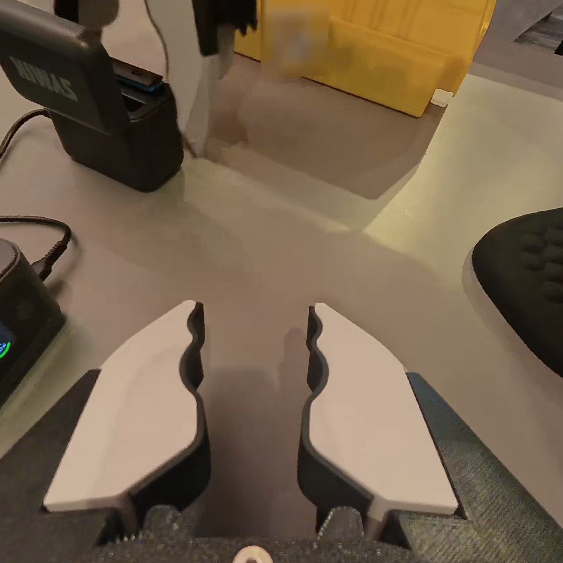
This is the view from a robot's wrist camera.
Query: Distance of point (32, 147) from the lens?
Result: Maybe 25.1 centimetres.
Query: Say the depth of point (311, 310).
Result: Somewhere near 12.1 centimetres.
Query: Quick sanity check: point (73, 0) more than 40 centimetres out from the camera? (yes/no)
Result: no
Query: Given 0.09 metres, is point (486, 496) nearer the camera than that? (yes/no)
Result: yes
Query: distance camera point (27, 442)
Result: Around 6.3 centimetres.
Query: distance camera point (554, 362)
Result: I'd say 19.4 centimetres.
